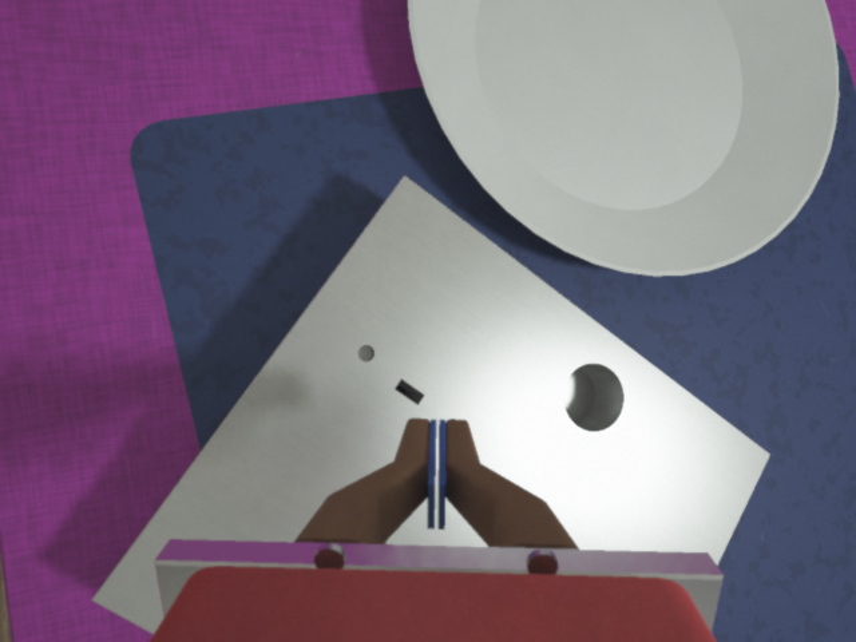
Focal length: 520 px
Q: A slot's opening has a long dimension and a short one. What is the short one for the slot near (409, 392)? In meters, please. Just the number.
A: 0.005
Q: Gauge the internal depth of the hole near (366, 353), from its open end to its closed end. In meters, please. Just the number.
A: 0.008
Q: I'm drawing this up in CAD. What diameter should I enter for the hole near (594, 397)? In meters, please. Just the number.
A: 0.028
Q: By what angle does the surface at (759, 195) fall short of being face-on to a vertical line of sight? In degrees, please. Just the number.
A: 33
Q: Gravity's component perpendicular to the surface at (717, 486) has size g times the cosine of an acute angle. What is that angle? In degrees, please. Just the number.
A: 0
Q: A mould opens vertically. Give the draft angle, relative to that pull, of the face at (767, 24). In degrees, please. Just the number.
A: 57
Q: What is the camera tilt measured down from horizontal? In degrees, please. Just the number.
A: 76
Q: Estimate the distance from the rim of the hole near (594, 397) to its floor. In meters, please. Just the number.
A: 0.023
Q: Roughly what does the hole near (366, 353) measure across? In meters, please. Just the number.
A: 0.006
